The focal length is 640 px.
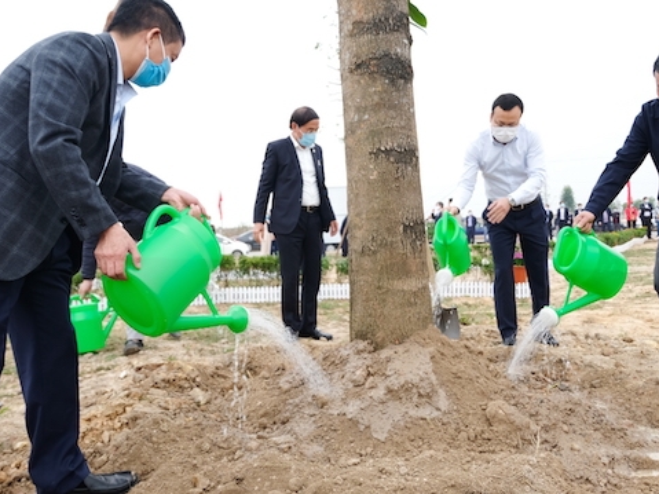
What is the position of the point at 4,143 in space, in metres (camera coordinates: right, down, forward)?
(-0.95, -0.30, 1.89)

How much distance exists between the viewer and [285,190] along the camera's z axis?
16.4 feet

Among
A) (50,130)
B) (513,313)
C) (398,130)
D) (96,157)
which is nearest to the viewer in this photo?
(50,130)

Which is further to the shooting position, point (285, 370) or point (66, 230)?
point (285, 370)

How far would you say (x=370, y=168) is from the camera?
9.10 feet

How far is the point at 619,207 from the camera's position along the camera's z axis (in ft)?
195

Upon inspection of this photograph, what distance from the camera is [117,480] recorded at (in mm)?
2245

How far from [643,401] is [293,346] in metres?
1.68

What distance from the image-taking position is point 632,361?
4.01 meters

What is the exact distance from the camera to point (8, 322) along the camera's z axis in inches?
83.6

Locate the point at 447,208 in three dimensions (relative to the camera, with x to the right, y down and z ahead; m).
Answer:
(0.78, -0.25, 4.18)

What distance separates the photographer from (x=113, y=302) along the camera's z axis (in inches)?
78.6

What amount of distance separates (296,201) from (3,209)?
10.4 feet

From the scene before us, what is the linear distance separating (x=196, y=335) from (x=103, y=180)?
3.63 m

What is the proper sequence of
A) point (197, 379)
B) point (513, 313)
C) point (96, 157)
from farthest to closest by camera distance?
point (513, 313) → point (197, 379) → point (96, 157)

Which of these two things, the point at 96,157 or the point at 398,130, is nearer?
the point at 96,157

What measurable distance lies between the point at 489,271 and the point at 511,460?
737 centimetres

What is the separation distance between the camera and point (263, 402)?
9.18 feet

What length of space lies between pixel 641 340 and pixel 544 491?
339 centimetres

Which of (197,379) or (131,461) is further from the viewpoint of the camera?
(197,379)

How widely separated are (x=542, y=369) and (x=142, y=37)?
2.61 meters

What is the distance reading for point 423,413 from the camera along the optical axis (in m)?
2.41

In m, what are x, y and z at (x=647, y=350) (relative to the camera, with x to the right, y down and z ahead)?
(2.23, 0.72, 4.39)
